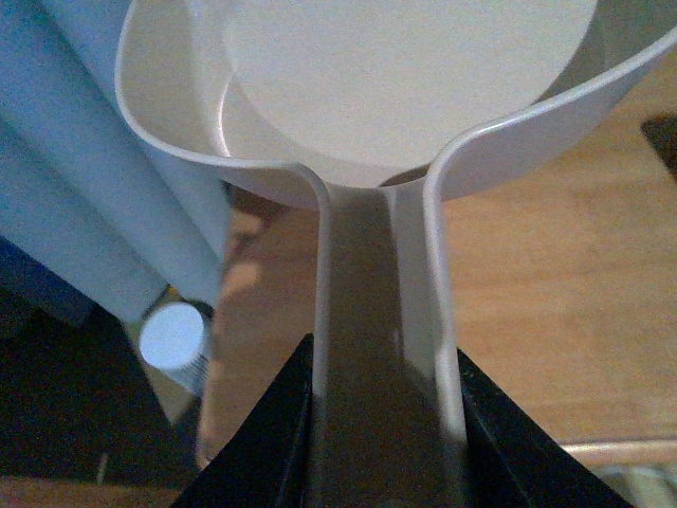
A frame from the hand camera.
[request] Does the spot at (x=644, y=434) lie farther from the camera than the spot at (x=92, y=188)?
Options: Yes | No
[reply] No
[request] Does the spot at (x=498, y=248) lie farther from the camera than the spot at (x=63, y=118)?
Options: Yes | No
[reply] No
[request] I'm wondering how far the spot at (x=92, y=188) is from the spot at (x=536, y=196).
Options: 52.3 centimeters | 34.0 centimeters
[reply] 52.3 centimeters
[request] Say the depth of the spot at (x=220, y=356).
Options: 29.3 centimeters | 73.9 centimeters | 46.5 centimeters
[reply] 29.3 centimeters
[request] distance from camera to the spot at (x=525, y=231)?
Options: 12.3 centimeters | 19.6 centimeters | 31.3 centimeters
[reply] 31.3 centimeters
